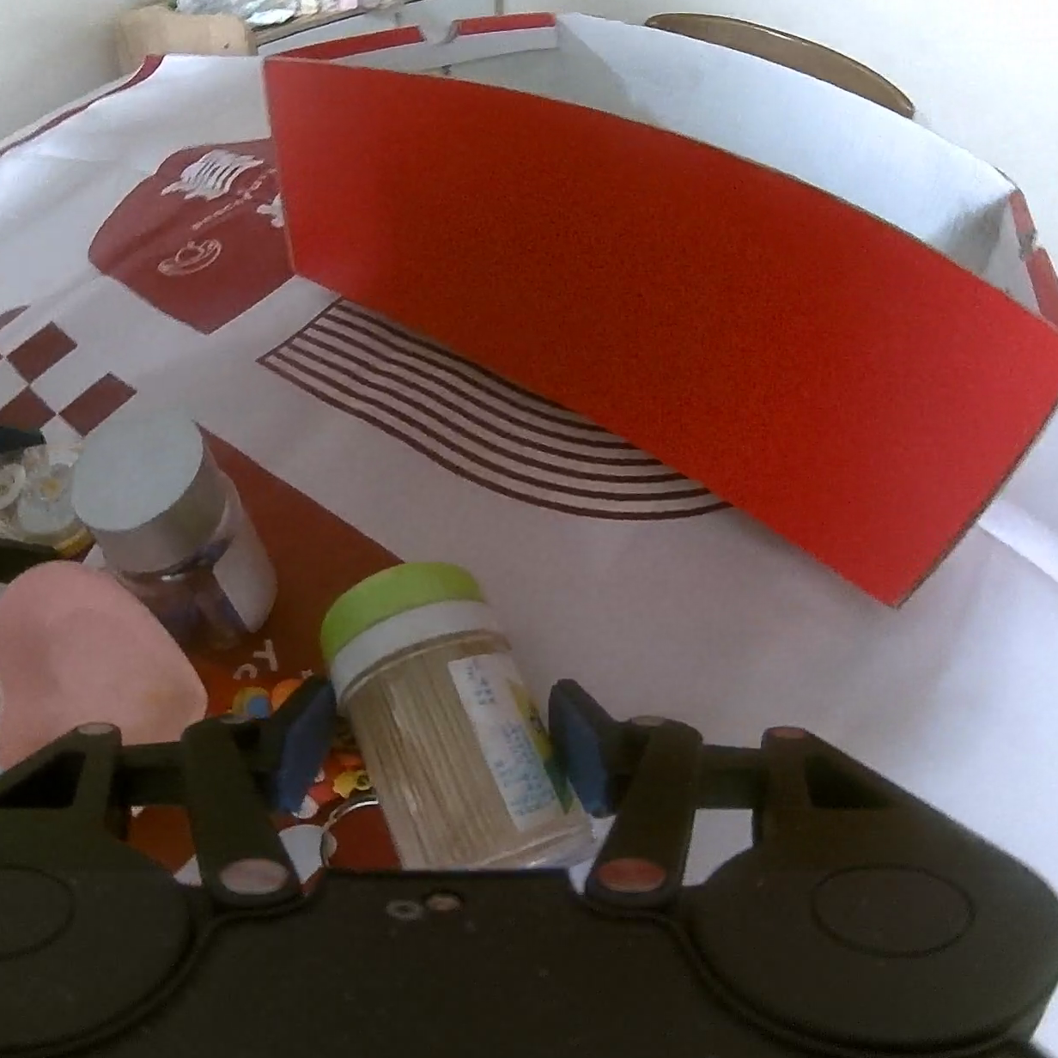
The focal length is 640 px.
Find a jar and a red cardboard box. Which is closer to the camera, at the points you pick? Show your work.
Jar: at (470, 784), depth ≈ 11.4 cm
Red cardboard box: at (699, 246), depth ≈ 13.6 cm
Depths: 11.4 < 13.6
Answer: jar
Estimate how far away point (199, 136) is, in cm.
43.1
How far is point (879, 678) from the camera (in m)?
0.169
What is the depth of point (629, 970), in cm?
4.4
